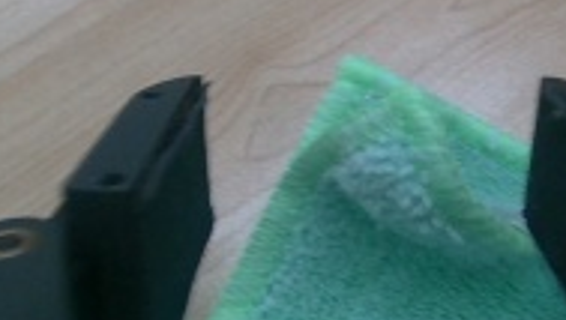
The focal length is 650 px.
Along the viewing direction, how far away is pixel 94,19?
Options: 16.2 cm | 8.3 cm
16.2 cm
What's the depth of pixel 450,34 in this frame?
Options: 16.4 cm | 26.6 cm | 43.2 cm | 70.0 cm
16.4 cm
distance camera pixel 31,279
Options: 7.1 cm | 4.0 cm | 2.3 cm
7.1 cm
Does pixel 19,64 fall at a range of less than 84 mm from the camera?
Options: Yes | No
No
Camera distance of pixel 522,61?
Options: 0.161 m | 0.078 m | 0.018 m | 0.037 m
0.161 m
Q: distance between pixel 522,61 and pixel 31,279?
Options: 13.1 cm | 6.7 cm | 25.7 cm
13.1 cm
